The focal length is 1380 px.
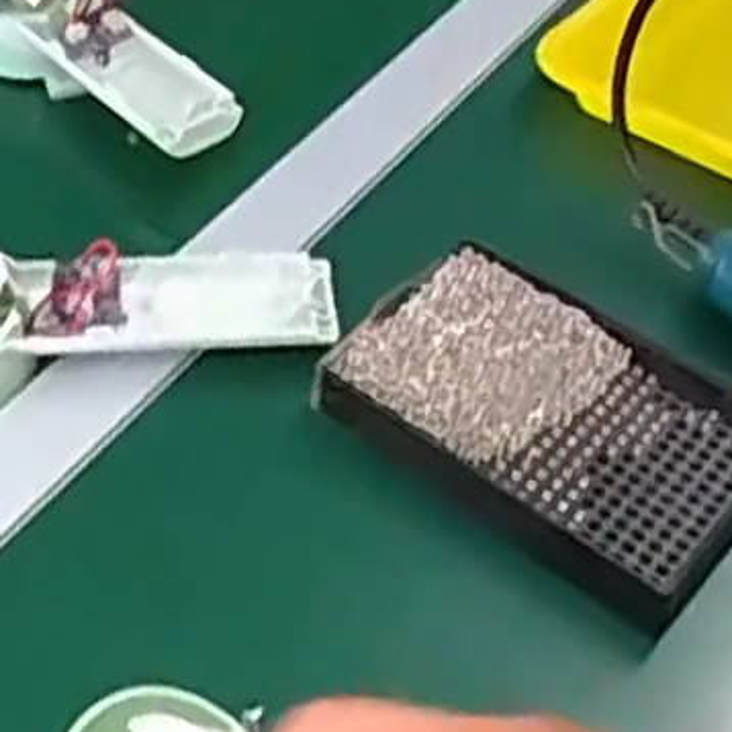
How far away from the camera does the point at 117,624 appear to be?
0.516 metres

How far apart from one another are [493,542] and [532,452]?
0.033 metres

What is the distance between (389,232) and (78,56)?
0.169 m

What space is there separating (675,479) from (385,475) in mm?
98

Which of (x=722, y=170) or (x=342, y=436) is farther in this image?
(x=722, y=170)

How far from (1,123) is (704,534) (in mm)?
372

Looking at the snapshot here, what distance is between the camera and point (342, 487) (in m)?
0.507

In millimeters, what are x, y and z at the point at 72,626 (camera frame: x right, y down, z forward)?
(-108, 96, 515)

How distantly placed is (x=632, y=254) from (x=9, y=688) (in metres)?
0.294

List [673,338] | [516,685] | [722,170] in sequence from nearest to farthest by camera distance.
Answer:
[516,685] < [673,338] < [722,170]

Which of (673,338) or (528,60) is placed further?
(528,60)

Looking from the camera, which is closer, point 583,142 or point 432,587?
point 432,587

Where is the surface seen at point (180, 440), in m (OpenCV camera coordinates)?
(-0.068, 0.027, 0.511)

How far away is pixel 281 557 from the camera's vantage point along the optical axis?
514mm

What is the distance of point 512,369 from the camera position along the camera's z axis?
1.633ft

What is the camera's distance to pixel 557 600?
1.564 ft

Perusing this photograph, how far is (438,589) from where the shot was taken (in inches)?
19.55

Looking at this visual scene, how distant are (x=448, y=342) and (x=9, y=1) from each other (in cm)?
28.1

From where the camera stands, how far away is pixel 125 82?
1.922ft

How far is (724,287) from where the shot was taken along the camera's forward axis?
53.0 centimetres

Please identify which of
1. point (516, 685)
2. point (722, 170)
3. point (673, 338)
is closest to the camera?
point (516, 685)

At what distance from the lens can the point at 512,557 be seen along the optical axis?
48.2 cm

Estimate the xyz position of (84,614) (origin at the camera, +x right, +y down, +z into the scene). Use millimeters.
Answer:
(-104, 91, 515)
